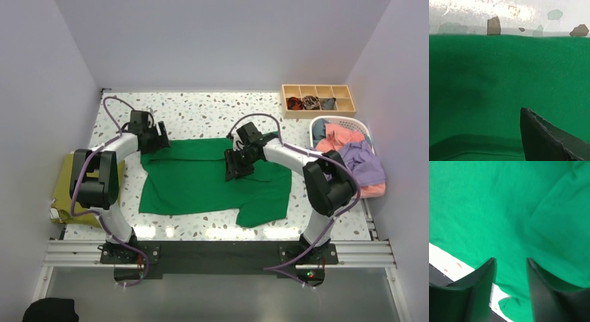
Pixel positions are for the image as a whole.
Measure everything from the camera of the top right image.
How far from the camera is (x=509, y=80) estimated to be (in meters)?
0.18

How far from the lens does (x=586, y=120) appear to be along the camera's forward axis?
23.4cm

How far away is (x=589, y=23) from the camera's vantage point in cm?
20.7

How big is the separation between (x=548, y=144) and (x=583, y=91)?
13.5 centimetres

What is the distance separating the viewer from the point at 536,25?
0.18m

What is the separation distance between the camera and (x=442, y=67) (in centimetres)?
15.6

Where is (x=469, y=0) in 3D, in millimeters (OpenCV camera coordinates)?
(-27, -54, 156)

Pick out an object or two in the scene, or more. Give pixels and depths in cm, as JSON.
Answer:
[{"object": "green t-shirt", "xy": [480, 83], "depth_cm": 17.3}]

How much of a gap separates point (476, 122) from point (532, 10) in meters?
0.10

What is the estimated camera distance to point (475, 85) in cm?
17.2

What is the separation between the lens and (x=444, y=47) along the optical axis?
5.97 inches

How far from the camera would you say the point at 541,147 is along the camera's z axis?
10.4 centimetres

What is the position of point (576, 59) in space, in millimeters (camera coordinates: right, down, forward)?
(54, -17, 202)

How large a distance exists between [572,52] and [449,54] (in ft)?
0.33

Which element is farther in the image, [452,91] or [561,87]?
[561,87]

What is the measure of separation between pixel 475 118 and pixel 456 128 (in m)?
0.02

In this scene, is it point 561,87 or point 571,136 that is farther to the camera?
point 561,87
